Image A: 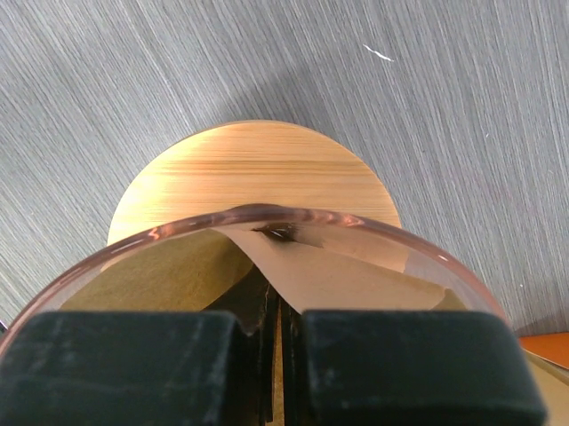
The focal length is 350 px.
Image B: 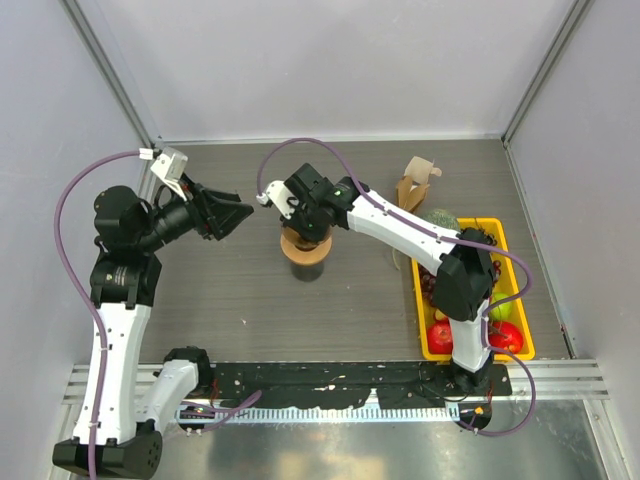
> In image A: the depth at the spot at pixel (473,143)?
0.281 metres.
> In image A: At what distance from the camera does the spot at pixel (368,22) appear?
0.244 metres.
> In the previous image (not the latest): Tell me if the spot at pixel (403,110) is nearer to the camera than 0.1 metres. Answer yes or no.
No.
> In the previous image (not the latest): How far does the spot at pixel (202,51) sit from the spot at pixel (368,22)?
0.119 metres.
